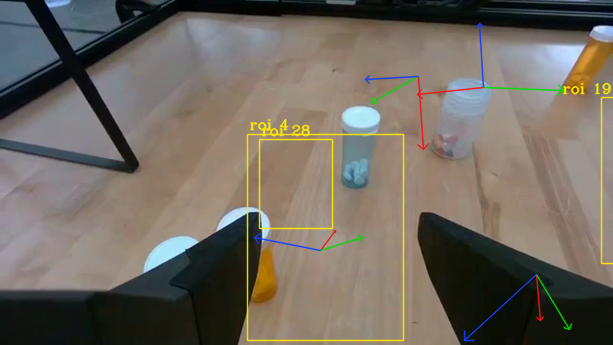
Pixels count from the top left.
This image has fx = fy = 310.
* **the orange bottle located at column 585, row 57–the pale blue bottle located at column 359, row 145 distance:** 28.6 cm
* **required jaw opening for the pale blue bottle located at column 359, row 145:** 2.3 cm
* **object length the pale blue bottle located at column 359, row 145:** 6.5 cm
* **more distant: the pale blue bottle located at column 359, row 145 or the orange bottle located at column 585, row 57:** The orange bottle
